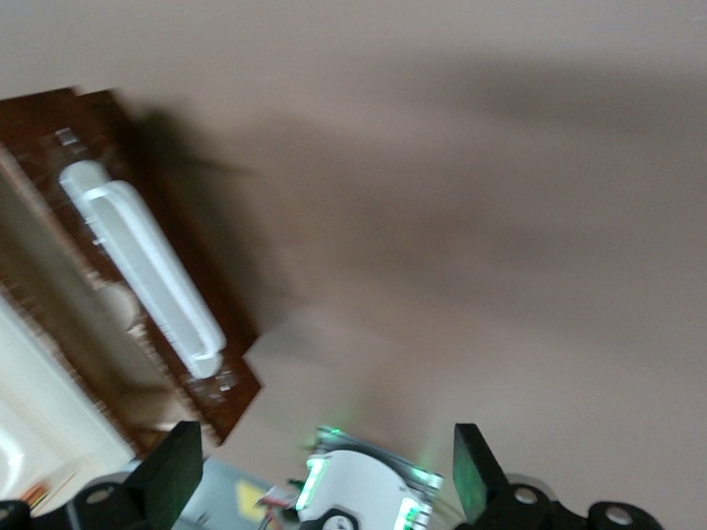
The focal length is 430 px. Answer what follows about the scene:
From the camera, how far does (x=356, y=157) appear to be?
39.4cm

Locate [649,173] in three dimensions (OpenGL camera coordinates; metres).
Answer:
(0.215, 0.072, -0.313)

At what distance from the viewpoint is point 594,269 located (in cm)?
37.1

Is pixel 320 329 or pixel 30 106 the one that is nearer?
pixel 30 106

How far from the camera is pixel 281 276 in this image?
1.722 feet

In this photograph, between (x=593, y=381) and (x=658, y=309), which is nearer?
(x=658, y=309)

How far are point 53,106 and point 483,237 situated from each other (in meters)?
0.37

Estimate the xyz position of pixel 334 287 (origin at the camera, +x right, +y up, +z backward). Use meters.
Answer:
(-0.026, -0.019, -0.500)

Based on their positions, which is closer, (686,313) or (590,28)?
(590,28)

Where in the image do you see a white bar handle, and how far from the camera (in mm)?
[143,271], 353 mm

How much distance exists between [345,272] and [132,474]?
0.37 m

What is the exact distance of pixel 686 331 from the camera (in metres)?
0.37

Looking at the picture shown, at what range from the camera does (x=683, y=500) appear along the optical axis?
0.48 metres

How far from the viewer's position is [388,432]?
629mm

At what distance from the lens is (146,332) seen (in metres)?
0.36

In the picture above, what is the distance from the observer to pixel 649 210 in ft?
1.07

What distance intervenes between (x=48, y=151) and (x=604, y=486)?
2.195ft

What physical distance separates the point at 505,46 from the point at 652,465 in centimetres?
46.9
